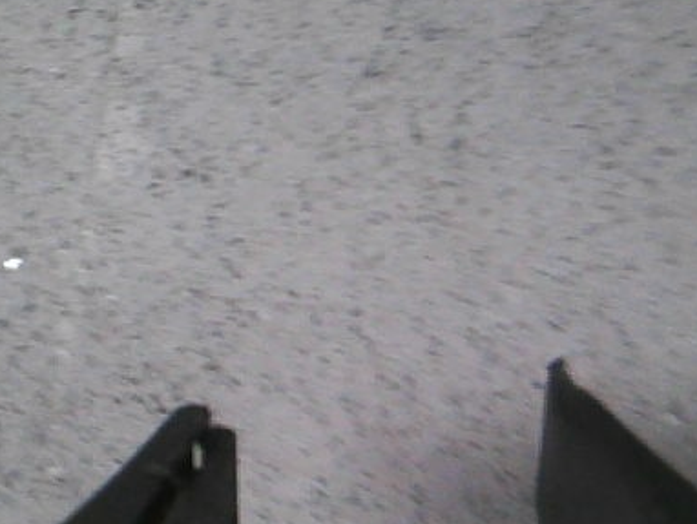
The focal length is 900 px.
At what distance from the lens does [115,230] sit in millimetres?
261

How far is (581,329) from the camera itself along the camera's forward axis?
0.23 metres

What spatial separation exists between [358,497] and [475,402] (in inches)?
1.46

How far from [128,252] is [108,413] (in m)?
0.05

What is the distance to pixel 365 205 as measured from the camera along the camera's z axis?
25.3cm

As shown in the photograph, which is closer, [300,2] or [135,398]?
[135,398]

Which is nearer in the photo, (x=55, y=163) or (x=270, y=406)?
(x=270, y=406)

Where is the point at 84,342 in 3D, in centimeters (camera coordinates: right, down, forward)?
(-7.2, 2.2, 24.9)

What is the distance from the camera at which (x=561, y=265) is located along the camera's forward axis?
23.8 cm

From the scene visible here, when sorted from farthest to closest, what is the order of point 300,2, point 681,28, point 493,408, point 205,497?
1. point 300,2
2. point 681,28
3. point 493,408
4. point 205,497

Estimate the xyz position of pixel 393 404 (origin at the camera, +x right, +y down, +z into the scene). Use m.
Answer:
(0.011, 0.036, 0.231)

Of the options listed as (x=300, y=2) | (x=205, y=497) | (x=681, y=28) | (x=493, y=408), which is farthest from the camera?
(x=300, y=2)

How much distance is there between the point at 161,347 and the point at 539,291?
102 millimetres

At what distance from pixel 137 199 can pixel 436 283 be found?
0.09m

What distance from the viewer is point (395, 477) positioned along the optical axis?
0.735ft

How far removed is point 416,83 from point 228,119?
58mm

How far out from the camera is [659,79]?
0.834ft

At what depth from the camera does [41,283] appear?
0.846 ft

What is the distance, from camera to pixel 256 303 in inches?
9.69

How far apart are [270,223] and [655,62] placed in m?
0.12

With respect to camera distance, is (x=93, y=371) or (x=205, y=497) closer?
(x=205, y=497)

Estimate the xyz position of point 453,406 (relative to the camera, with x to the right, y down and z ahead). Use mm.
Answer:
(26, 36, 228)

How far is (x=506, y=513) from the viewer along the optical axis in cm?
21.7
